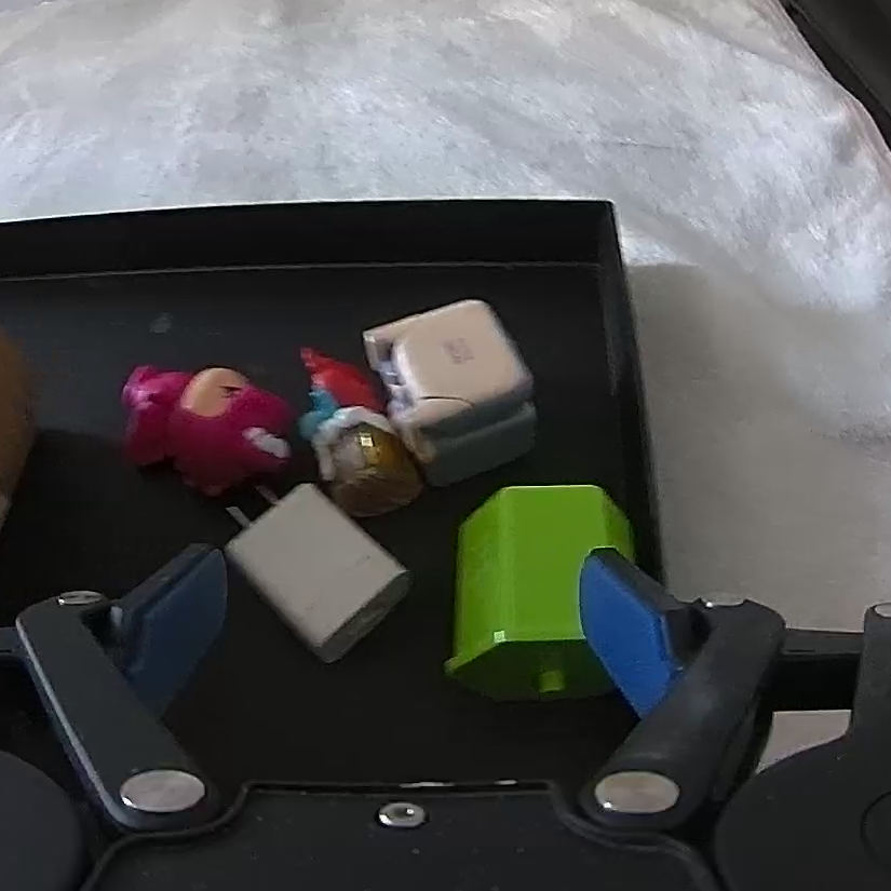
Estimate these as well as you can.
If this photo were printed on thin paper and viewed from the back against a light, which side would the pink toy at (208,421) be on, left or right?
Right
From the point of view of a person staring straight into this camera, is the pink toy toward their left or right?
Right
